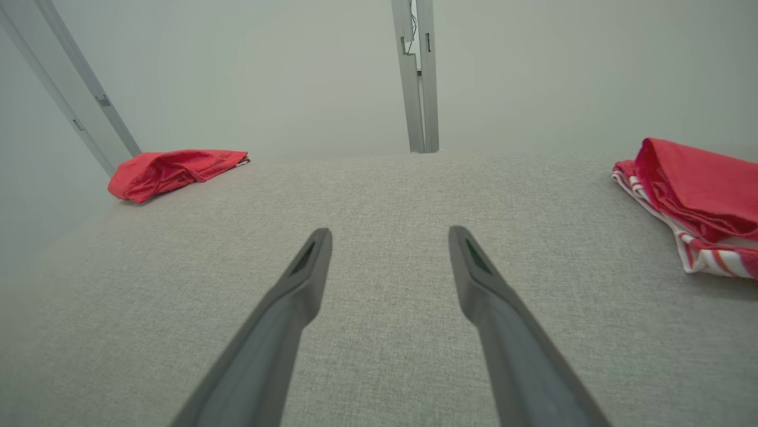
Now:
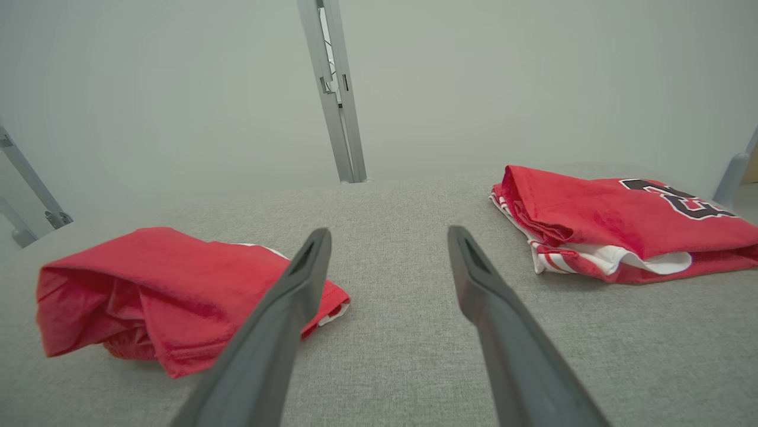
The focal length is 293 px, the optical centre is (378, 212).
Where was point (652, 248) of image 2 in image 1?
out of view
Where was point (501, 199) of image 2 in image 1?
[633, 179]
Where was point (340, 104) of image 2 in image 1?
[419, 70]
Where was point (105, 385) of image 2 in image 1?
[202, 338]
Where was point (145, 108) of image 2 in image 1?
[225, 70]
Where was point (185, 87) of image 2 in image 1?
[262, 48]
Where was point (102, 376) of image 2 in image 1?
[199, 329]
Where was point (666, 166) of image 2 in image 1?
out of view
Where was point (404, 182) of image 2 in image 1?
[496, 154]
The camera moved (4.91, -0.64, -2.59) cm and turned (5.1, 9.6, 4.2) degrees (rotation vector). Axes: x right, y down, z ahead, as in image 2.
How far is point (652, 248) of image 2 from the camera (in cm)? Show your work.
Same point in image 1: out of view, so can't triangulate
Depth by eye ≈ 23.3 cm
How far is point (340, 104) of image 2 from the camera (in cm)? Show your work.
Same point in image 1: (419, 70)
Lens distortion: small
With the camera's turn undone = (419, 70) rotated by (-5.1, -9.6, -4.2) degrees = (360, 101)
Disparity in x = 360 - 340 = 20 px
Pixels from centre = 360 - 378 = -18 px
Depth = (focal length * move right - pixels from centre * move ahead) / disparity = (293 * 4.91 - (-18) * (-2.59)) / 20 = (1438.63 - 46.62) / 20 = 1392.01 / 20 = 69.6 cm
